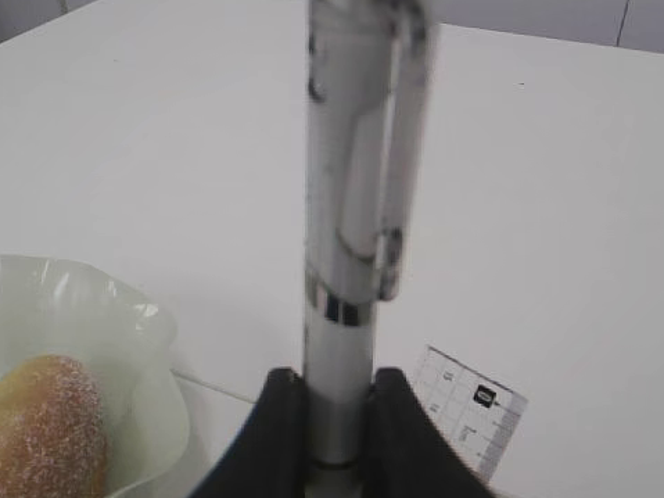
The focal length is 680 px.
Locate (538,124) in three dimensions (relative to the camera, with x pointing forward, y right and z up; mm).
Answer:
(594, 180, 109)

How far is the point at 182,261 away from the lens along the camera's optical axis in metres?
0.453

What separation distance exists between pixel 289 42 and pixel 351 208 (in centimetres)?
72.1

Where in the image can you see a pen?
(347,214)

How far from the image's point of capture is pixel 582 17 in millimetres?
799

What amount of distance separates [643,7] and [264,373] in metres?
0.650

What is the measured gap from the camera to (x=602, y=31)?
799 millimetres

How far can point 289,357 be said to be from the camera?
38.1cm

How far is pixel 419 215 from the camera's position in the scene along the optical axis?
49.0 cm

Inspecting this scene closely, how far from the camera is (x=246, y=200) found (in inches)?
20.03

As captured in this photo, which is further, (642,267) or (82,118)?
(82,118)

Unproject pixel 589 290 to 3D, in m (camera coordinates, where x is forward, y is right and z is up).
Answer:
(0.417, 0.158, -0.025)

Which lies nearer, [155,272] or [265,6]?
[155,272]

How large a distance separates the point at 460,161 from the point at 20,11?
3.336ft

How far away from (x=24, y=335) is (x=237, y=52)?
46.3 centimetres

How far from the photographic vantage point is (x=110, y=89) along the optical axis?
0.675m

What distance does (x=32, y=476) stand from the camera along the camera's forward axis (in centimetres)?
26.1

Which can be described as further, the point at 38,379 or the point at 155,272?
the point at 155,272
